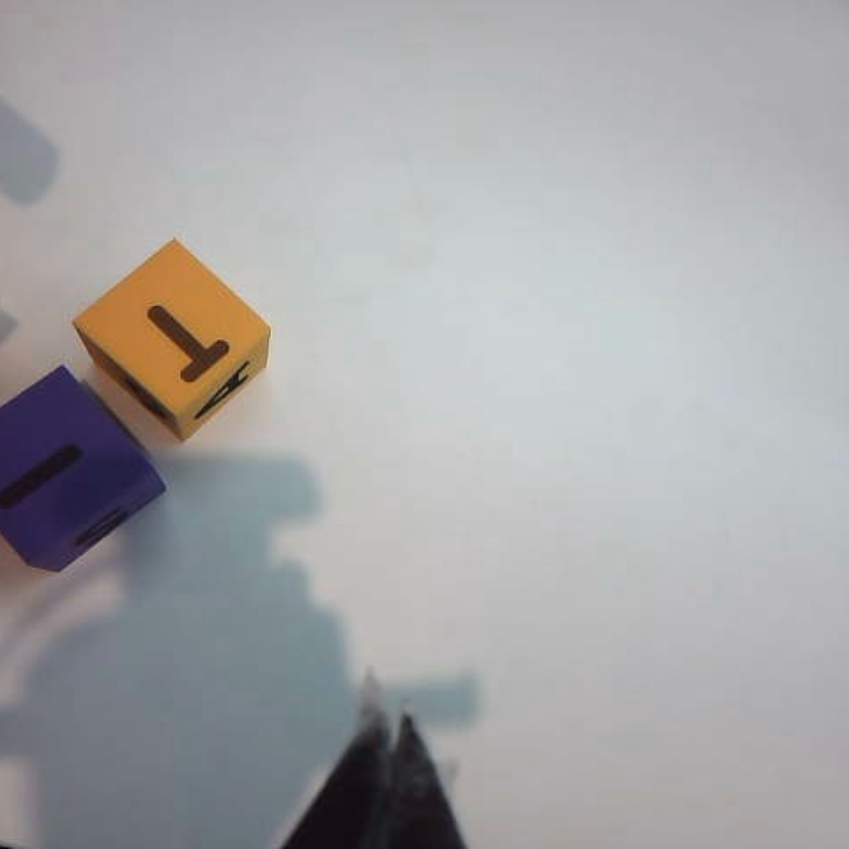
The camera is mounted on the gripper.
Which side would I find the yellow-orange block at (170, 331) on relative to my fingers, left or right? left
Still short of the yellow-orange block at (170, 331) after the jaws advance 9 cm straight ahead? yes
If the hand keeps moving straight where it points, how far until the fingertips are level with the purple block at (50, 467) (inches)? approximately 6.5 in
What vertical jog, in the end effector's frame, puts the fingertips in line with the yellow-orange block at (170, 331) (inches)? down 1.9 in
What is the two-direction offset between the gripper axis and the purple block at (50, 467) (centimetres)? left 13.9 cm, down 7.9 cm
